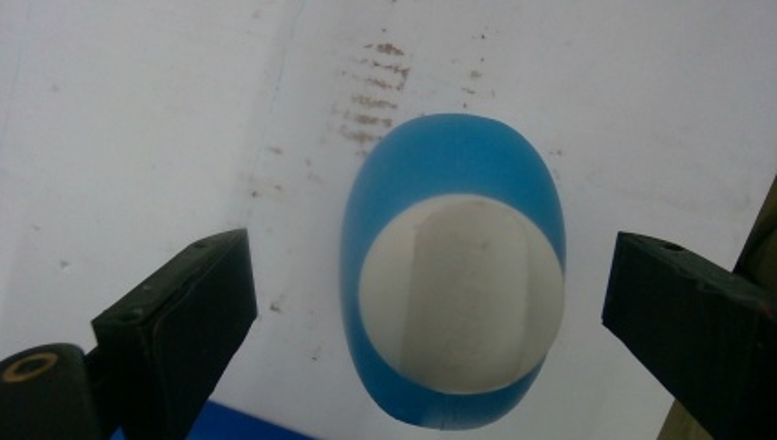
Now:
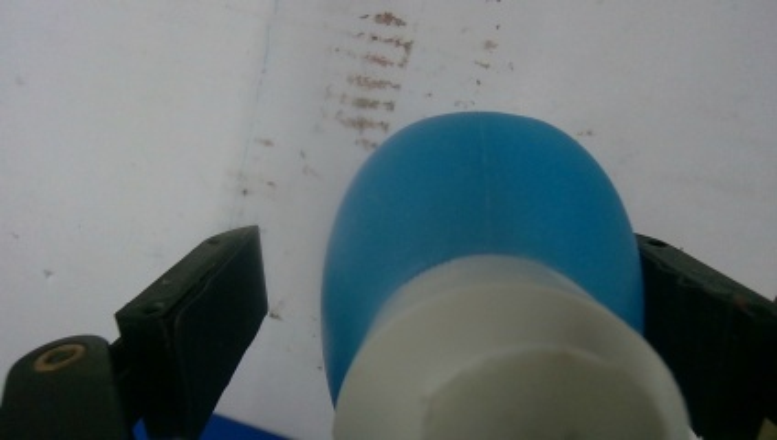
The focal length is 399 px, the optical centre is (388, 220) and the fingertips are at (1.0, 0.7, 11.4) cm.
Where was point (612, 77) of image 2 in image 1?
[579, 106]
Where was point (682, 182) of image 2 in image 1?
[638, 197]
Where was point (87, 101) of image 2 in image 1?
[113, 107]
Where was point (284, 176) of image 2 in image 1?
[291, 181]
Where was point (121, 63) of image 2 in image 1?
[147, 74]
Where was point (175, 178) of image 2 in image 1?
[190, 179]
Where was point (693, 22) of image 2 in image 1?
[647, 63]
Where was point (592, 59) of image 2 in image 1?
[562, 90]
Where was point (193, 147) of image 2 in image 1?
[209, 152]
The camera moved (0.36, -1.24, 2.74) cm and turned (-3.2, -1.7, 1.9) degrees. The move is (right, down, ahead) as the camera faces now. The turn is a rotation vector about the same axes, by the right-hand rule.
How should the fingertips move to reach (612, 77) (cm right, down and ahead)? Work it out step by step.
Match in image 1: (579, 106)
Lens distortion: small, but the point shifts too little to triangulate reliably
Depth by eye ≈ 20.3 cm
Right of the camera = (x - centre x) · depth / focal length = (612 - 388) · 20.3 / 399 = 11.4 cm
Down from the camera = (y - centre y) · depth / focal length = (77 - 220) · 20.3 / 399 = -7.3 cm
From the fingertips = (right, down, depth) - fingertips = (11.4, -7.3, 20.3) - (1.0, 0.7, 11.4) = (10.4, -8.0, 8.9) cm
Between the fingers? no
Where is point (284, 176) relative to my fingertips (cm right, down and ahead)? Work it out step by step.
Match in image 1: (291, 181)
Lens distortion: small
Corrected for the turn = (291, 181) rotated by (3.2, 1.7, -1.9) degrees = (301, 162)
Parallax in x = 301 - 284 = 17 px
Pixels from centre = 301 - 388 = -87 px
Depth = (focal length · move right - pixels from centre · move ahead) / parallax = (399 · 0.36 - (-87) · 2.74) / 17 = (143.64 - (-238.38)) / 17 = 382.02 / 17 = 22.5 cm
Right of the camera = (x - centre x) · depth / focal length = (284 - 388) · 22.5 / 399 = -5.9 cm
Down from the camera = (y - centre y) · depth / focal length = (176 - 220) · 22.5 / 399 = -2.5 cm
From the fingertips = (right, down, depth) - fingertips = (-5.9, -2.5, 22.5) - (1.0, 0.7, 11.4) = (-6.9, -3.2, 11.1) cm
Between the fingers? no
